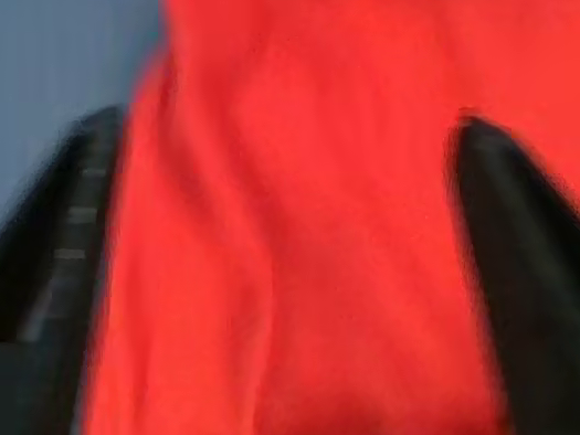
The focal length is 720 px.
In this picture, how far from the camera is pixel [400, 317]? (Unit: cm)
22.7 cm
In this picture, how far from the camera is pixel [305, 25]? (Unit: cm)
22.5 cm
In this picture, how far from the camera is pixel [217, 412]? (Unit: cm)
22.2 cm
